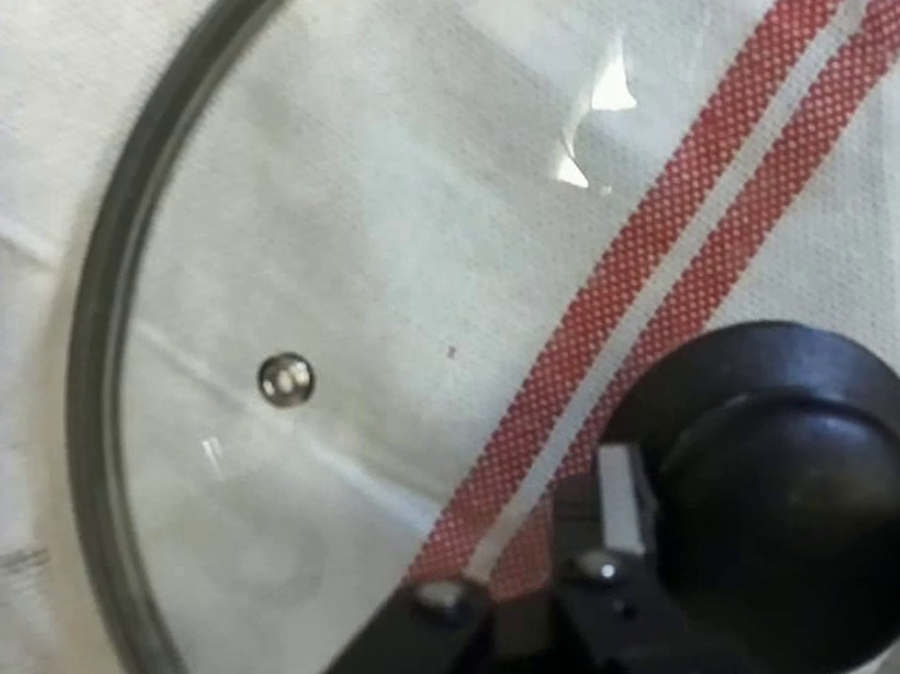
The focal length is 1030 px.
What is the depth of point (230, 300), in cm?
19.7
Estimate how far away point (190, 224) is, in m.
0.19
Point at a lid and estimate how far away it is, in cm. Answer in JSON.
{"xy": [562, 127], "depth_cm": 19.3}
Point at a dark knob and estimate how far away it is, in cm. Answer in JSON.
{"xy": [775, 422], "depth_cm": 15.3}
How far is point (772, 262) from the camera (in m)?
0.20
